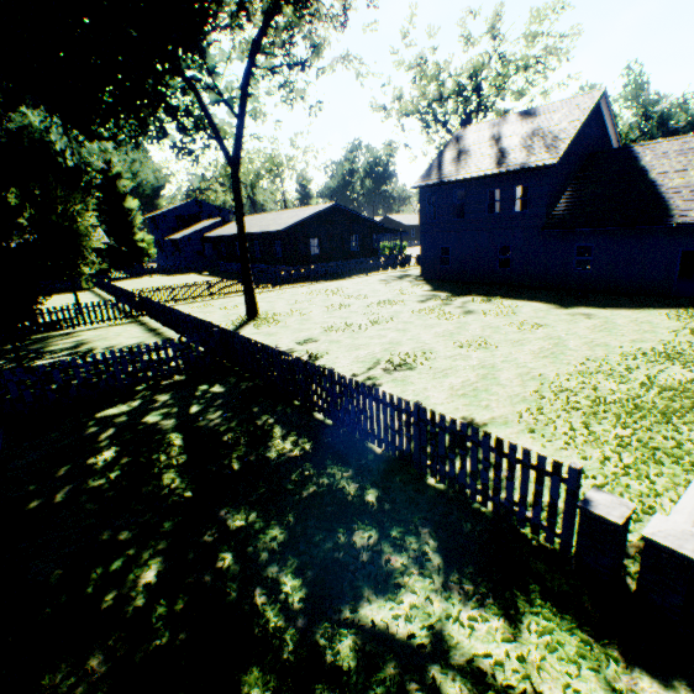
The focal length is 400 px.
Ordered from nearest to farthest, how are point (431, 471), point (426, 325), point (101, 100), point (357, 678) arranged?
point (357, 678), point (431, 471), point (426, 325), point (101, 100)

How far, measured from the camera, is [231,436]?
828cm

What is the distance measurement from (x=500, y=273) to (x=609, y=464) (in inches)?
865

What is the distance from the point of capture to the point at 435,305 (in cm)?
2083

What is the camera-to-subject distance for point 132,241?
2070 inches

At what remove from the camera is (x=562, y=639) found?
3.79 meters

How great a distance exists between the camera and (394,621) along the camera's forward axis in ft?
13.7

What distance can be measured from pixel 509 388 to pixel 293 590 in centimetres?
728

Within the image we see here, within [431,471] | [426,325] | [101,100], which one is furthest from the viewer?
[101,100]

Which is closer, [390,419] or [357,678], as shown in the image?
[357,678]

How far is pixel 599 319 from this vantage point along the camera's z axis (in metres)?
15.7

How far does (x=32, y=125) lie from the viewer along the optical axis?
5193cm

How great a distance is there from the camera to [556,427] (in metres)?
7.69

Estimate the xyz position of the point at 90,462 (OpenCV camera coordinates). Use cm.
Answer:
(-504, 229, 796)

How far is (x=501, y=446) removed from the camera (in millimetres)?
5153

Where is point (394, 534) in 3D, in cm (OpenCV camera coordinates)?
(67, 260, 539)

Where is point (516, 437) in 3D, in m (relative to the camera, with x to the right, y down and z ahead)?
(3.33, 1.78, 7.54)

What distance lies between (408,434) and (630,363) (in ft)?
26.8

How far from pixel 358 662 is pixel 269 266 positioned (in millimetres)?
41008

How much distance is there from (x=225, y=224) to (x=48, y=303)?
2898cm

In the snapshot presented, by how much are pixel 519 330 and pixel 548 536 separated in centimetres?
1135

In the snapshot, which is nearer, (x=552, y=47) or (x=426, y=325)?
(x=426, y=325)

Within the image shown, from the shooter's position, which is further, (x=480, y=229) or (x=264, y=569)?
(x=480, y=229)
